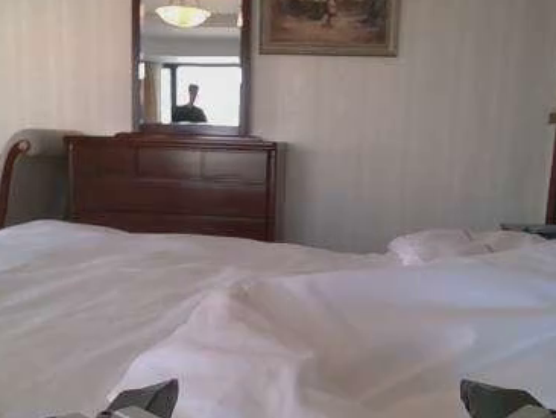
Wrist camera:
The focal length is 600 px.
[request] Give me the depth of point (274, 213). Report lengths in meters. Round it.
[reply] Point (274, 213) sits 3.10m from the camera.
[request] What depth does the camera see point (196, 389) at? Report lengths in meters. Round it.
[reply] The range from the camera to point (196, 389) is 0.28m.
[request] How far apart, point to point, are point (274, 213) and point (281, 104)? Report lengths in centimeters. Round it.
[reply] The Euclidean distance from point (274, 213) to point (281, 104) measures 74cm.
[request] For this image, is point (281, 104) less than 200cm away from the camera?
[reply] no
